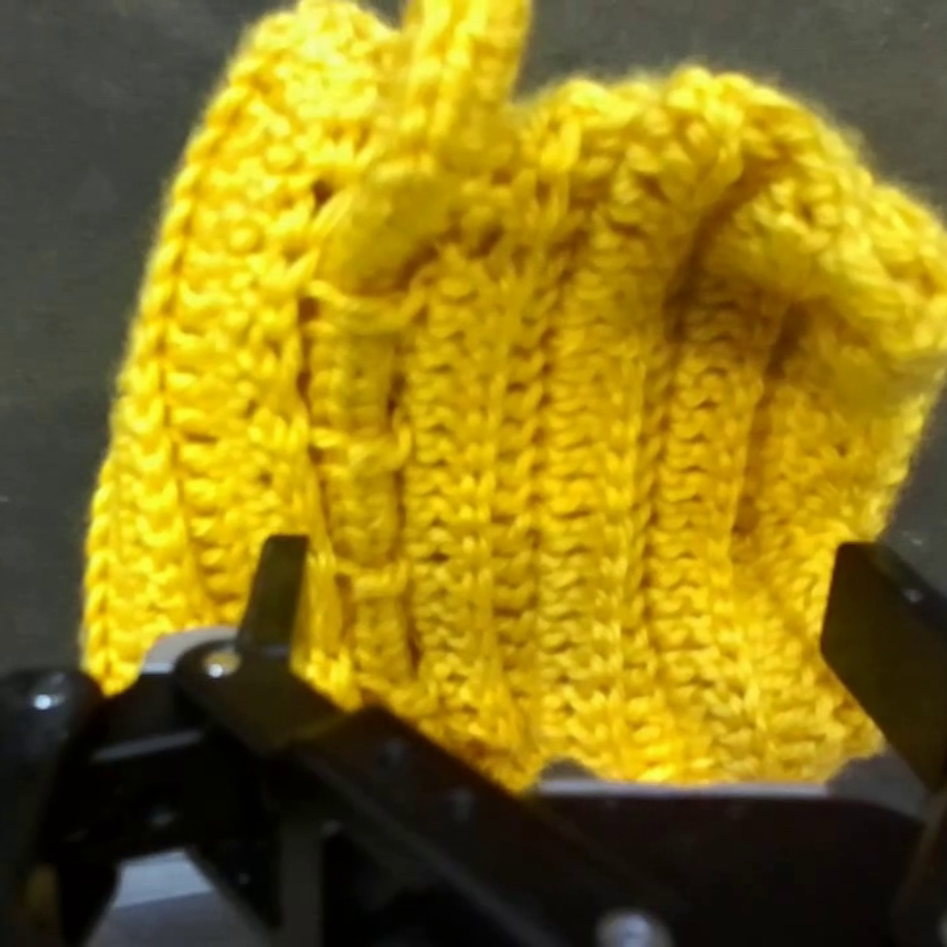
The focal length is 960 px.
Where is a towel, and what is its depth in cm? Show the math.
Position in the image: (526, 395)
Edges: (140, 310), (904, 480)
Span in the image = sqrt((904 - 140)^2 + (480 - 310)^2) = 783 px
True span ≈ 13.6 cm
Distance from the camera = focal length * true span / span in the image = 960 * 13.6 / 783 = 16.7 cm
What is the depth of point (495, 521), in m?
0.174
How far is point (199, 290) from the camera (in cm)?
16.1
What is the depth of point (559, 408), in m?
0.167
